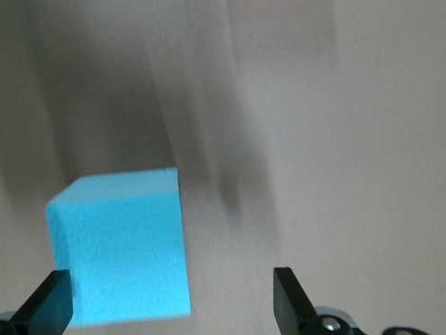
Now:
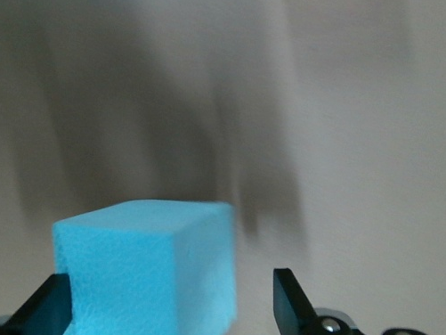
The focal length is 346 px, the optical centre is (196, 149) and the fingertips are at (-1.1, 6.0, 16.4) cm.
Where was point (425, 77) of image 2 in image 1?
[347, 64]
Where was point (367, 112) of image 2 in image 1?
[299, 95]
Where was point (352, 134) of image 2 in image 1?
[287, 114]
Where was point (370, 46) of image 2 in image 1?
[300, 35]
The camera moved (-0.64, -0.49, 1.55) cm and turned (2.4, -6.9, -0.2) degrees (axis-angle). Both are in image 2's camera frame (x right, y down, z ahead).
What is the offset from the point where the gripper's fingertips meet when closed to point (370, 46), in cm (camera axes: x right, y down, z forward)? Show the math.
In image 1: (300, 35)
Lens distortion: small
Corrected for the turn = (300, 35) rotated by (-2.4, 6.9, 0.2) degrees = (346, 47)
Parallax in x = 346 − 370 = -24 px
Pixels from centre = 346 − 196 = 150 px
Depth = (focal length × move right − pixels from centre × move ahead) / parallax = (346 × (-0.64) − 150 × 1.55) / (-24) = (-221.44 − 232.5) / (-24) = -453.94 / (-24) = 18.9 cm
Right of the camera = (x − centre x) × depth / focal length = (370 − 196) × 18.9 / 346 = 9.5 cm
Down from the camera = (y − centre y) × depth / focal length = (46 − 149) × 18.9 / 346 = -5.6 cm
Offset = (right, down, depth) − fingertips = (9.5, -5.6, 18.9) − (-1.1, 6.0, 16.4) = (10.6, -11.6, 2.5) cm
Would the fingertips close on that exact spot? no
